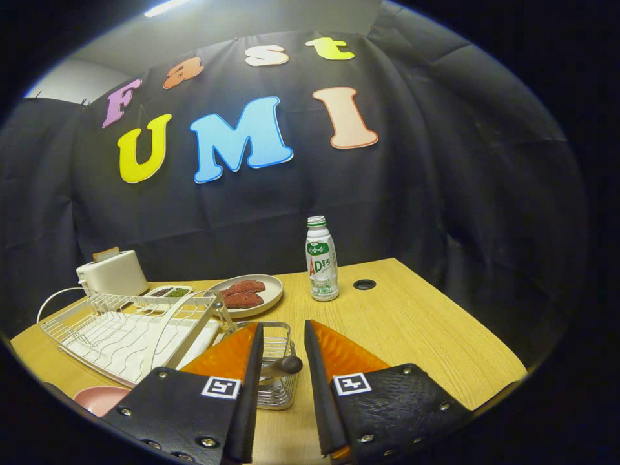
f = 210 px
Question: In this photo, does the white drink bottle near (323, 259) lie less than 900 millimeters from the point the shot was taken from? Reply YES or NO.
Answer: YES.

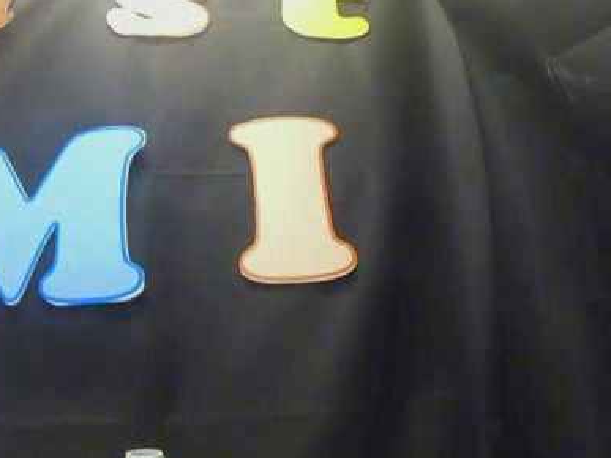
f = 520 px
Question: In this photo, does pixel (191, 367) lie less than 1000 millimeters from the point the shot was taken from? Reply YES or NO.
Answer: YES.

